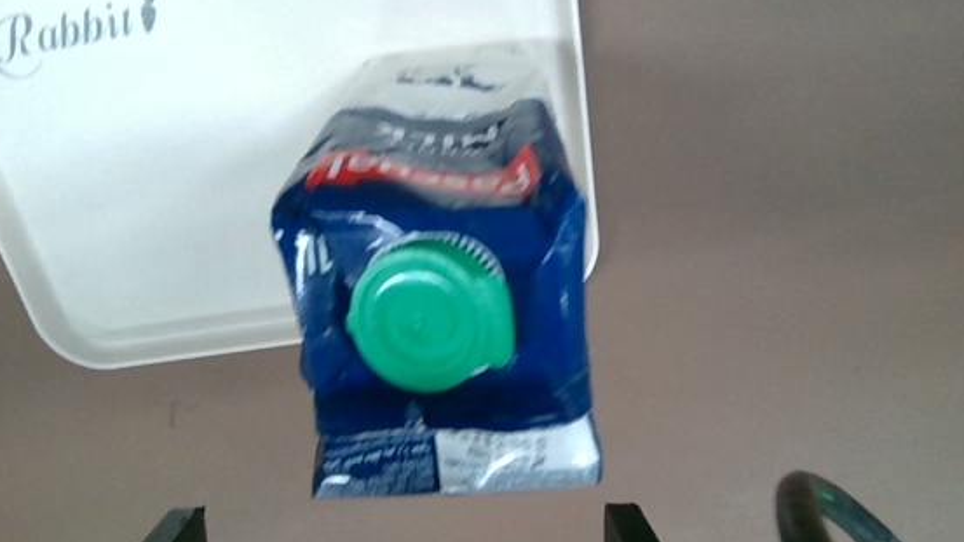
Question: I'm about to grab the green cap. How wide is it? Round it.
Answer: 3 cm

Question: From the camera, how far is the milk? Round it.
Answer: 14 cm

